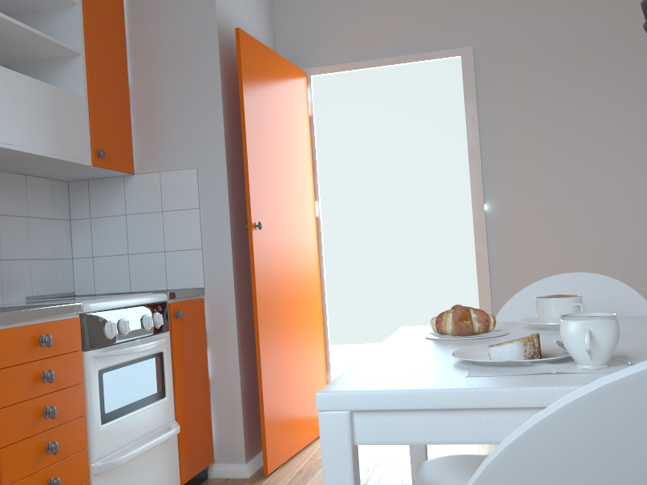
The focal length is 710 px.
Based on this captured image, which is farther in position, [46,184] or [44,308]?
[46,184]

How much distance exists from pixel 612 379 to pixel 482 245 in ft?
11.3

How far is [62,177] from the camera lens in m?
3.29

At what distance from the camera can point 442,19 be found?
154 inches

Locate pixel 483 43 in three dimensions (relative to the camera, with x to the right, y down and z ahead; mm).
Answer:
(868, -1082, 3868)

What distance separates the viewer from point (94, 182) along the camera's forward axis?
3.39 m

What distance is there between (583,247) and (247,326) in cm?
181

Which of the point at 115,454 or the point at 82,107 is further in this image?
the point at 82,107

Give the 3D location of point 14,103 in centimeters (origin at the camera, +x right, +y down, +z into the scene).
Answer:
(-111, -50, 255)

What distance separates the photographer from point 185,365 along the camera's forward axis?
3.01m

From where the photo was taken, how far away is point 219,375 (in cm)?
324

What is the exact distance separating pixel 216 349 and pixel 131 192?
2.77 feet

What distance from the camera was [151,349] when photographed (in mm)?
2623

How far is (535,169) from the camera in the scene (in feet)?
12.4

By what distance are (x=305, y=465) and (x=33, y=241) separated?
160 centimetres

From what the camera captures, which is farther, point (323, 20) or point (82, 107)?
point (323, 20)

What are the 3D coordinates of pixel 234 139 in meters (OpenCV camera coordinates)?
(-0.42, -0.49, 3.37)

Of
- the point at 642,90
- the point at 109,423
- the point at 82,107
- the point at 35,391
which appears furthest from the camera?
the point at 642,90

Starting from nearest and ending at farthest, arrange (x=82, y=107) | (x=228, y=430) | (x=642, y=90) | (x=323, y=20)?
1. (x=82, y=107)
2. (x=228, y=430)
3. (x=642, y=90)
4. (x=323, y=20)

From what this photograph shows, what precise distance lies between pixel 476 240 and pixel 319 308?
94 cm

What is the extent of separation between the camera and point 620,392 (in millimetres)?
461

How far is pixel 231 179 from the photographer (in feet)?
10.8

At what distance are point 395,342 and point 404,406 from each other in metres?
0.51
